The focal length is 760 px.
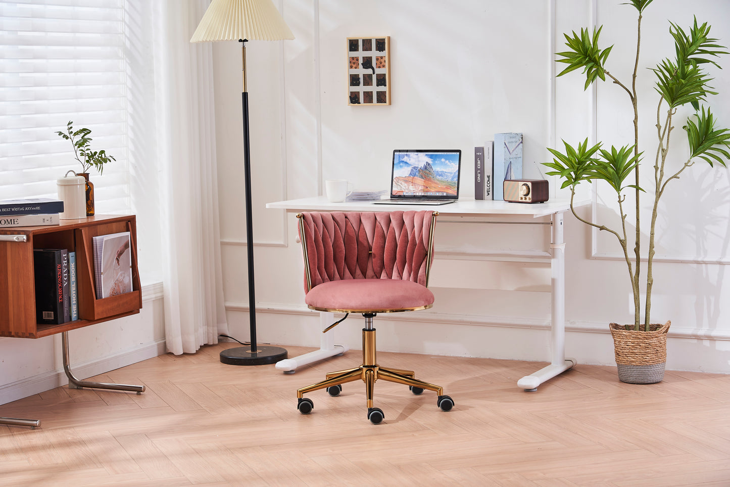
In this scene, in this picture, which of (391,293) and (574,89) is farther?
(574,89)

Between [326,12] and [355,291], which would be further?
[326,12]

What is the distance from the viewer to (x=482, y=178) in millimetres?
3598

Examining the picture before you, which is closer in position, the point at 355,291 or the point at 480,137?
the point at 355,291

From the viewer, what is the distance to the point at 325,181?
3.87 meters

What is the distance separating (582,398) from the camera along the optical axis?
3172mm

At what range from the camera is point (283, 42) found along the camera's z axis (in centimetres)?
407

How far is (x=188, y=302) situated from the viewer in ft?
13.2

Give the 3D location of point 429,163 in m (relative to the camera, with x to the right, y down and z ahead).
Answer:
(0.31, -0.38, 3.65)

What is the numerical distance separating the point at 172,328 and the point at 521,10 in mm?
2369

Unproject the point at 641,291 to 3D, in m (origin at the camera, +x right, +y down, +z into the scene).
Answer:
(1.30, 0.22, 3.58)

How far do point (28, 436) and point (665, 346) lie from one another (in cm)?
263

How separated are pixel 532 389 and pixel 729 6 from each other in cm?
187

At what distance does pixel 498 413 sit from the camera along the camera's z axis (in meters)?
3.00

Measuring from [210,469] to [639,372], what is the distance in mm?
1894

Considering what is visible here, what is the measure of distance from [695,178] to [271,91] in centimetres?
218

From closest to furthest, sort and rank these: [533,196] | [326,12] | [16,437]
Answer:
[16,437]
[533,196]
[326,12]

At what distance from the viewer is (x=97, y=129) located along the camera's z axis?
3.78 m

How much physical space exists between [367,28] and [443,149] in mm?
786

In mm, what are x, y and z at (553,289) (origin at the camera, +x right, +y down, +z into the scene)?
(840, 203, 3400)

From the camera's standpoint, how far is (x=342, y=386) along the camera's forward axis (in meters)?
3.39

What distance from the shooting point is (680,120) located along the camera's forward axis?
3.44 meters

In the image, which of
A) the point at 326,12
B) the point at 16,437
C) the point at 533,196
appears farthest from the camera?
the point at 326,12
